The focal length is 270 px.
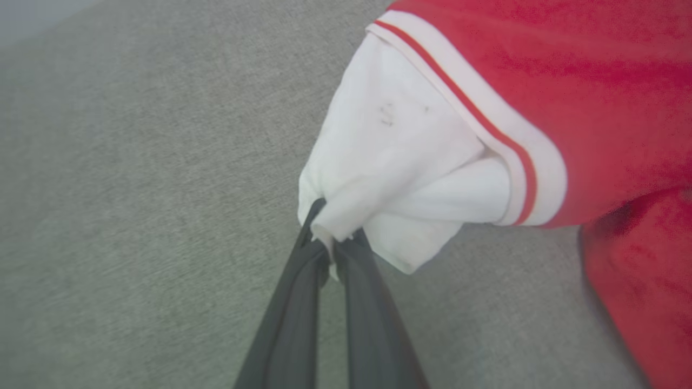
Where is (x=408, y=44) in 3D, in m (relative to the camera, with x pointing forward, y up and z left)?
(0.125, 0.068, -0.030)

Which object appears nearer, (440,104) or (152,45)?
(440,104)

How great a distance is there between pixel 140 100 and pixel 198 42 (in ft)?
0.16

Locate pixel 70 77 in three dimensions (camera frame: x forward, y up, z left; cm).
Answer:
(16.3, 7.1, 18.0)

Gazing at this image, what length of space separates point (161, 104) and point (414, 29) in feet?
0.47

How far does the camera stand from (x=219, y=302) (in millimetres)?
116

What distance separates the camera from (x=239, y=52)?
0.16 meters

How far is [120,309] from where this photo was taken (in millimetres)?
117

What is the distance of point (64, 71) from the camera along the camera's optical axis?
0.17m

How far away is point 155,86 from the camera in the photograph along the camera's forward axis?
0.500ft

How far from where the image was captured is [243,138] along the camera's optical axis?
0.14 metres

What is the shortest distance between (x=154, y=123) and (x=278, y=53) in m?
0.08

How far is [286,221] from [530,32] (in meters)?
0.15

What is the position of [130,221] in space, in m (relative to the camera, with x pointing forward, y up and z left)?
(0.128, -0.018, 0.106)

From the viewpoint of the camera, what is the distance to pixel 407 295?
11.5 centimetres

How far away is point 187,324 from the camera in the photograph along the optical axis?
11.4 cm

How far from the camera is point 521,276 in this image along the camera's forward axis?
116 millimetres

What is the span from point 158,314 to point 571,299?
18.6cm

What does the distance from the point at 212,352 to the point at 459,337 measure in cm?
10.6

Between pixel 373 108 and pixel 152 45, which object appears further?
pixel 152 45

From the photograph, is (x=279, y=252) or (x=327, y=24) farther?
(x=327, y=24)
